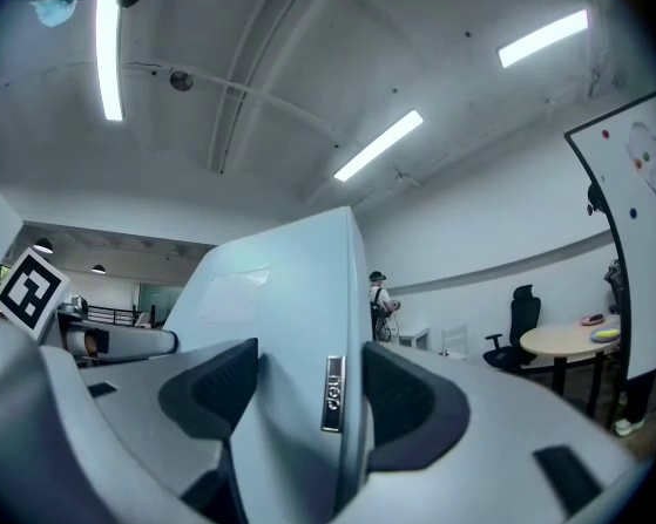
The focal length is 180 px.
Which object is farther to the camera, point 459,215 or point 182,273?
point 182,273

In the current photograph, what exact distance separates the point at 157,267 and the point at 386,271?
742.4 centimetres

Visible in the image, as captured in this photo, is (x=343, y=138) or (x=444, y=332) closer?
(x=444, y=332)

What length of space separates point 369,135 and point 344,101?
63.2cm

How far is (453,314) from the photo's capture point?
2410mm

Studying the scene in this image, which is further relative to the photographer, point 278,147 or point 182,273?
point 182,273

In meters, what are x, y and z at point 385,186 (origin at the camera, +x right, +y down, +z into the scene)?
(1.058, -1.351, 2.990)

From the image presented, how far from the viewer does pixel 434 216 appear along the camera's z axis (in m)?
2.672

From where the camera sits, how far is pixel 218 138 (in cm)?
196.2

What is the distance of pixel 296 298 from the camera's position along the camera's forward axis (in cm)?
11.8

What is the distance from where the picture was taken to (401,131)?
1.526m

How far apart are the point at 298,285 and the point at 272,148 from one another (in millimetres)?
2917

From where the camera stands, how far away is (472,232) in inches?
86.85

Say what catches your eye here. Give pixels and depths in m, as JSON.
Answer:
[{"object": "folder", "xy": [282, 305], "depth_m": 0.118}]

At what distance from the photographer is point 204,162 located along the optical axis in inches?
90.23

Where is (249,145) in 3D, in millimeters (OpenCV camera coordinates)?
(-1160, -1750, 2186)

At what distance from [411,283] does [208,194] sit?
144.70 inches

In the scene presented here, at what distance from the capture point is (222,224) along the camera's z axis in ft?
7.713
